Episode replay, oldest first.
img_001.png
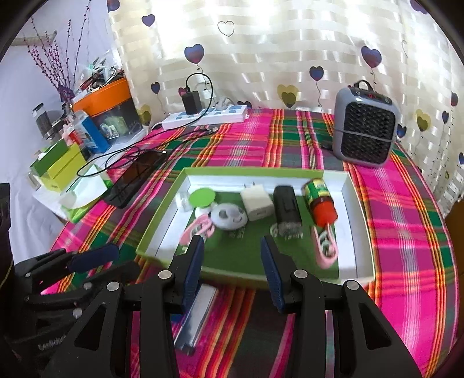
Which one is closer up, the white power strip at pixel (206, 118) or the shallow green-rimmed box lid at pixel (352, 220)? the shallow green-rimmed box lid
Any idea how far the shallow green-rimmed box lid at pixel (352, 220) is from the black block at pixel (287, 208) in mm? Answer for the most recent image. about 87 millimetres
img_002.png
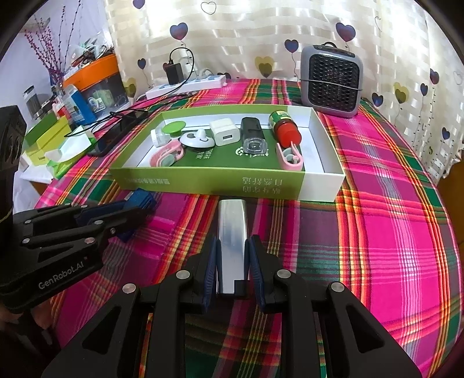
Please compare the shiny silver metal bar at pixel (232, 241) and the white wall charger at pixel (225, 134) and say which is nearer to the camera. the shiny silver metal bar
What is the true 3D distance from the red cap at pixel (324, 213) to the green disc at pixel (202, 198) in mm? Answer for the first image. about 143 millimetres
